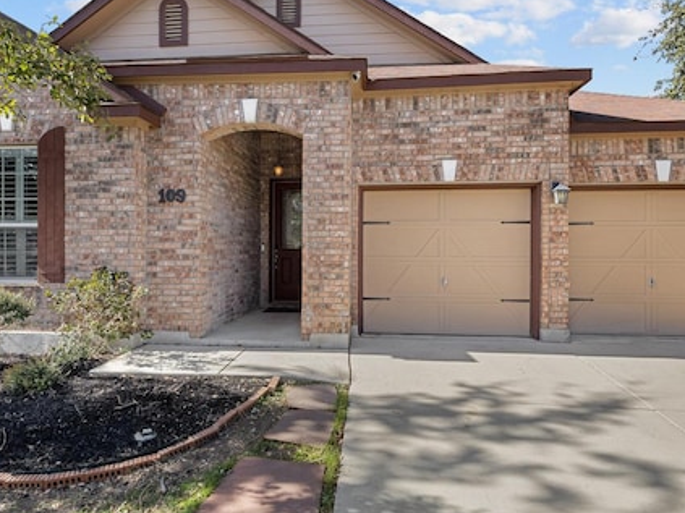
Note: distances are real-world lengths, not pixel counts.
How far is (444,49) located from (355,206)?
4121mm

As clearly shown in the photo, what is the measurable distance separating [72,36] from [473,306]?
25.5 ft

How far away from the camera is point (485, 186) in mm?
7353

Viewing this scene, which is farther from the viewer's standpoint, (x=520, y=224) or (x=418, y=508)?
(x=520, y=224)

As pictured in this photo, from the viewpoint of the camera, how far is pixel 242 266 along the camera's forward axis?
850 cm

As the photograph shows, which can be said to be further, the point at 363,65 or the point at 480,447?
the point at 363,65

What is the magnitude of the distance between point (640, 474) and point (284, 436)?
2488mm

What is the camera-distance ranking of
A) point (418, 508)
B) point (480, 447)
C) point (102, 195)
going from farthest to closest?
point (102, 195) → point (480, 447) → point (418, 508)

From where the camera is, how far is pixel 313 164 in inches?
251

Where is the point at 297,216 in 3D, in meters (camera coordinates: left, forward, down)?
(0.96, 9.66, -0.85)

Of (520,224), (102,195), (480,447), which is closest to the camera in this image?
(480,447)

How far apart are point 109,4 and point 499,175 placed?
6505 millimetres

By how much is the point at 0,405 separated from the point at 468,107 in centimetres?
671

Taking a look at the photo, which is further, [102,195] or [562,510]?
[102,195]

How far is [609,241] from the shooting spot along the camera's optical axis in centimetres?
769

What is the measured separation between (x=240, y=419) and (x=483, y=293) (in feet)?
15.4

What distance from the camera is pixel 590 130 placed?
23.4 feet

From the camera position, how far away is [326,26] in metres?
9.21

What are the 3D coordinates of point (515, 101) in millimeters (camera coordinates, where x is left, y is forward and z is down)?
(-2492, 6873, -2255)

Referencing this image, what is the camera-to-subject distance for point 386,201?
748cm

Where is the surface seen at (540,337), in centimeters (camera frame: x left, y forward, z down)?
(-292, 710, 120)

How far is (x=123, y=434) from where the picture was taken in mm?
3633

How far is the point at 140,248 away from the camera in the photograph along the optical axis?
20.7ft
